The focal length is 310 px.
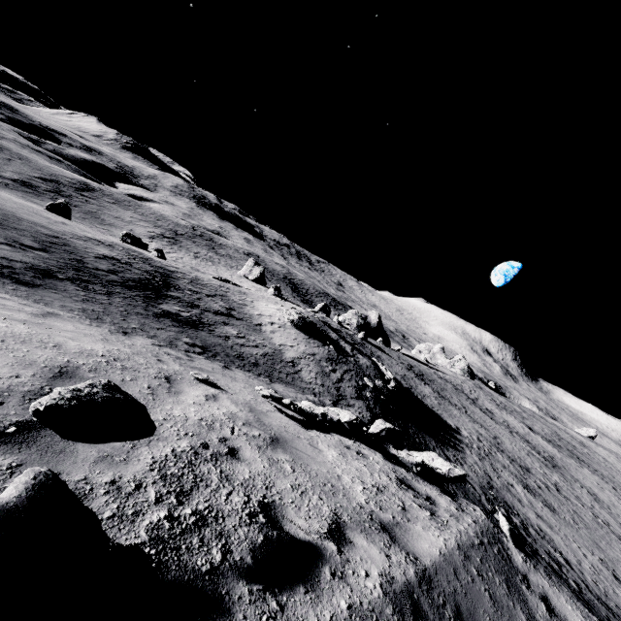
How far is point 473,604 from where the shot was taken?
437 centimetres

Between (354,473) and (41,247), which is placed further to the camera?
(41,247)

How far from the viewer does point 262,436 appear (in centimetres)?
642

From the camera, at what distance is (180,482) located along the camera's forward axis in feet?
13.0

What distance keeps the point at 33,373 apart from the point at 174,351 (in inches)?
232

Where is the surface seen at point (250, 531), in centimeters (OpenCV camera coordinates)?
(-70, 260, 366)

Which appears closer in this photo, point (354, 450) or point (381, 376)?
point (354, 450)

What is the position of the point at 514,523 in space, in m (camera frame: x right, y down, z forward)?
(13.23, 13.79, 20.11)

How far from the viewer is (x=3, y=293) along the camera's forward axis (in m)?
8.21

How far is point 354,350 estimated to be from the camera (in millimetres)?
34250

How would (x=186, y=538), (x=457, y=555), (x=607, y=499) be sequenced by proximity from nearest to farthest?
(x=186, y=538), (x=457, y=555), (x=607, y=499)

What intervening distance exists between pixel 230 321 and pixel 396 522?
17314 mm

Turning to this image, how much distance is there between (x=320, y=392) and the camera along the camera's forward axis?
19.5 meters

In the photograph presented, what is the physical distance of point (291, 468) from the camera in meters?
5.61

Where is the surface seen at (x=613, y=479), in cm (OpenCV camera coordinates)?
(5960, 3328, 6103)

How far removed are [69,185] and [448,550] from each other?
3090 inches

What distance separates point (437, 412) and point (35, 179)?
70803mm

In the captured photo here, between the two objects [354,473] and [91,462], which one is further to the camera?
[354,473]

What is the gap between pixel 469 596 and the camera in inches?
175

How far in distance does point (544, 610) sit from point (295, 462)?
4646mm

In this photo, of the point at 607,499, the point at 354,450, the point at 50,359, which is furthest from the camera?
the point at 607,499

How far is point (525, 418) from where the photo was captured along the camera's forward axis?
77.2m

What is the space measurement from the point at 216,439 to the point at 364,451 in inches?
181
